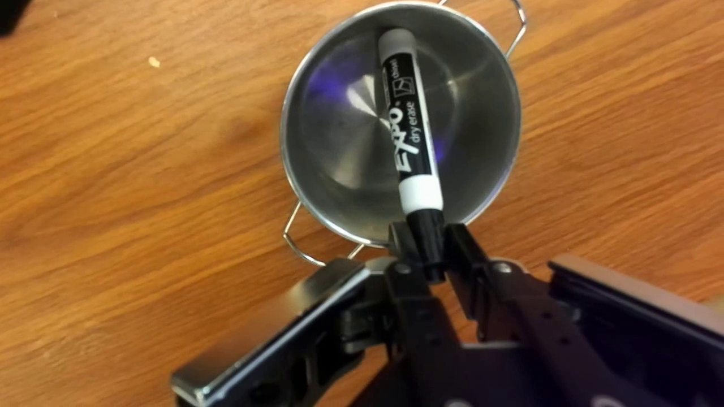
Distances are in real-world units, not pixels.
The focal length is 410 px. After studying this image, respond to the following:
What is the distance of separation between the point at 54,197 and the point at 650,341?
26.5 centimetres

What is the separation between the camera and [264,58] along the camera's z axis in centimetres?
21.0

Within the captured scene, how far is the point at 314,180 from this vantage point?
0.20 m

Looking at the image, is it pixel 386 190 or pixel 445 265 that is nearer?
pixel 445 265

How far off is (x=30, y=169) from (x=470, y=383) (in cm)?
24.1

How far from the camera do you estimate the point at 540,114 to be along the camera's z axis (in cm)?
23.2

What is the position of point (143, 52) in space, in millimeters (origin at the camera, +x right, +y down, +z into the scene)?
(-108, -75, 205)

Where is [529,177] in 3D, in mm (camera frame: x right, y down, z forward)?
(97, -16, 241)

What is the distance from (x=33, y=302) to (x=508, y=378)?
0.862 feet

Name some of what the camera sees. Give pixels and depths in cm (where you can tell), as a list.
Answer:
- marker (410, 124): 16.7 cm
- pot (350, 180): 22.8 cm
- wire handles (285, 233)

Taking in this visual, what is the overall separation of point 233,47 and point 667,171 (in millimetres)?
257

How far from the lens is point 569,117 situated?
0.767ft

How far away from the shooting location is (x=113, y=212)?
0.22 meters

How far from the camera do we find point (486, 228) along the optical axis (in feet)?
0.81

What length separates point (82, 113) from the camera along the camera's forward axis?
0.21 m

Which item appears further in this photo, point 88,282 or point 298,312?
point 88,282

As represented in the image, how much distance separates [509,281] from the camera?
0.406ft

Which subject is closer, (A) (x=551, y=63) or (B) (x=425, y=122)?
(B) (x=425, y=122)
